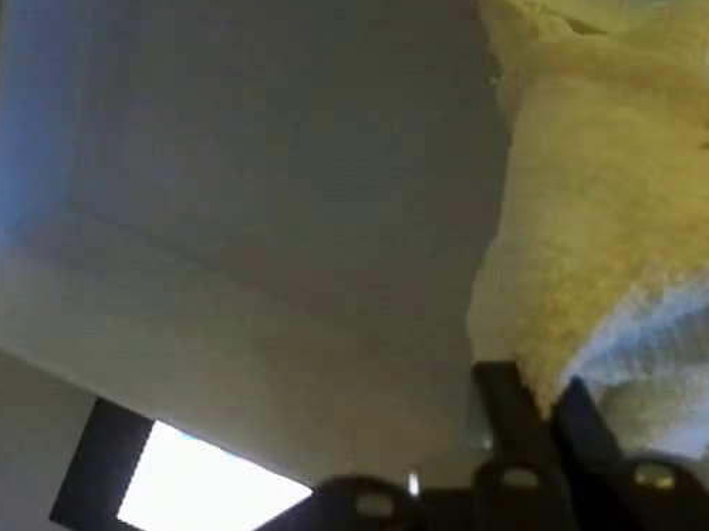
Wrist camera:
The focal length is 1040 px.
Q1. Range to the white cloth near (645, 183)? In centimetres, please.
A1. About 16.7 centimetres.

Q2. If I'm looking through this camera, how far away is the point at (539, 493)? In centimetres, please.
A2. Roughly 12.5 centimetres from the viewpoint.

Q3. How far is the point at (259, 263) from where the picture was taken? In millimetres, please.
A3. Roughly 708 millimetres.

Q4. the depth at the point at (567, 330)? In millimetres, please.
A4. Close to 154 millimetres.

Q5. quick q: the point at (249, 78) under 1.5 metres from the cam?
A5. yes

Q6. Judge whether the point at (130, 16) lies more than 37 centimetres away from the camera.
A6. yes

